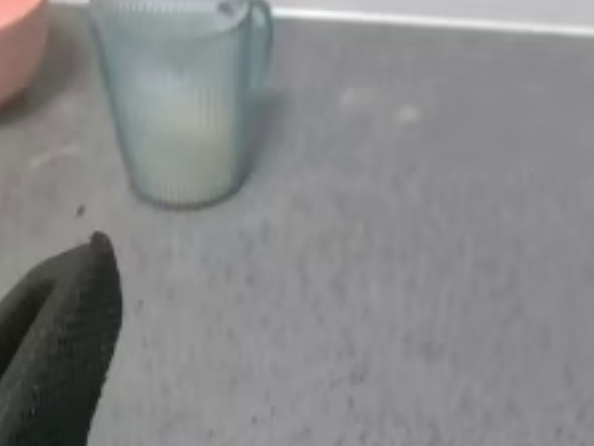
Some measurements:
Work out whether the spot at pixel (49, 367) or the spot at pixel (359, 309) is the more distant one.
the spot at pixel (359, 309)
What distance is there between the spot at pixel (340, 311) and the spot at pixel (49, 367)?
35.4cm
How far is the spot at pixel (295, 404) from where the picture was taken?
39.7cm
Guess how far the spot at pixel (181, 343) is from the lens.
42.8cm
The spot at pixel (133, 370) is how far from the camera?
41.4cm
